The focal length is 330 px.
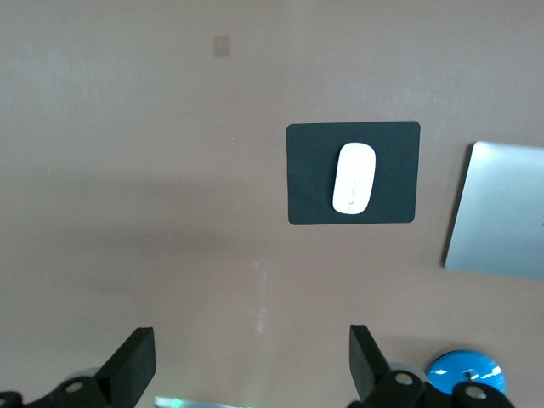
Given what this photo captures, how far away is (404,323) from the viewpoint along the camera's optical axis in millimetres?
583

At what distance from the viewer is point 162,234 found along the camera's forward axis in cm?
56.0

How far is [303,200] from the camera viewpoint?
54.0 centimetres

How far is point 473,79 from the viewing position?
0.491 meters

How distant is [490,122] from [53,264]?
2.511 ft

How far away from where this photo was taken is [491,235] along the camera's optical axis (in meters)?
0.536

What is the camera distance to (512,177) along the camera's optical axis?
20.25 inches

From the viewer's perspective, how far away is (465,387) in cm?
9.9

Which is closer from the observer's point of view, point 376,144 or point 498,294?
point 376,144

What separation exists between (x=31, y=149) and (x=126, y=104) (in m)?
0.180

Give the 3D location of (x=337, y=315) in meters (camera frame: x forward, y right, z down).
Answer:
(0.584, 0.111, 0.192)

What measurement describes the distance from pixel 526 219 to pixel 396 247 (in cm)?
21.0

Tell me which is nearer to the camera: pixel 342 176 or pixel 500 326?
pixel 342 176

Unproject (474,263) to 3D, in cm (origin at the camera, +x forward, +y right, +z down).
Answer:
(54.8, 33.6, 9.4)

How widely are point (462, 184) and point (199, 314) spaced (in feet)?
1.634

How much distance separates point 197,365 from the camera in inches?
24.24

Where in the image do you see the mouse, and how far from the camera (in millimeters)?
[354, 178], 510 millimeters

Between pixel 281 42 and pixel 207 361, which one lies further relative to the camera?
pixel 207 361
